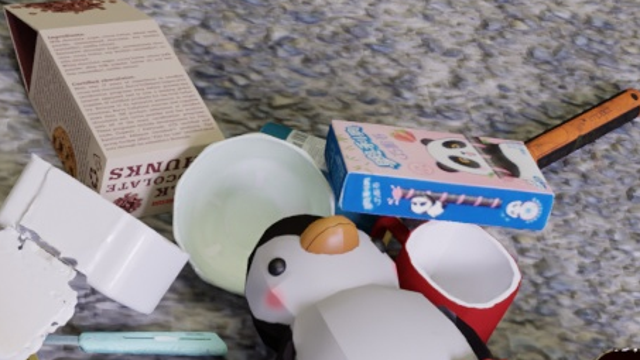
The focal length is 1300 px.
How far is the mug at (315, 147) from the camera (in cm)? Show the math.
Endpoints: (267, 122), (402, 248)
True span ~ 14.3 cm
Span in the image = sqrt((402 - 267)**2 + (248 - 122)**2) = 185 px
Depth = focal length * true span / span in the image = 1300 * 14.3 / 185 = 100.5 cm
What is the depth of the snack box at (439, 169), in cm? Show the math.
Endpoints: (327, 166), (552, 188)
True span ~ 16.4 cm
Span in the image = sqrt((552 - 327)**2 + (188 - 166)**2) = 226 px
Depth = focal length * true span / span in the image = 1300 * 16.4 / 226 = 94.3 cm
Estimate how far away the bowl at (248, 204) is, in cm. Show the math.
Endpoints: (188, 260), (308, 154)
True span ~ 11.7 cm
Span in the image = sqrt((308 - 188)**2 + (260 - 154)**2) = 160 px
Depth = focal length * true span / span in the image = 1300 * 11.7 / 160 = 95.1 cm
